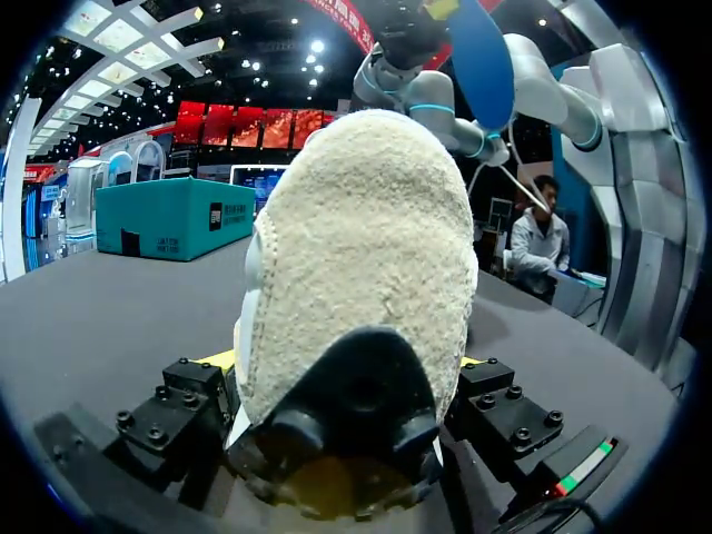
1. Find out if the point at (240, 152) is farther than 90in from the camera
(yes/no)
Yes.
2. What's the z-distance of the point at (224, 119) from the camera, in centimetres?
412.2cm.
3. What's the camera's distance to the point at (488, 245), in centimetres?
236.4cm.
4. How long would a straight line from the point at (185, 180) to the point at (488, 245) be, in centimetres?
279.6cm.
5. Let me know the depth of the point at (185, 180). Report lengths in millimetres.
292mm.
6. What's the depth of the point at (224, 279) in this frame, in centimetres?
27.8cm.
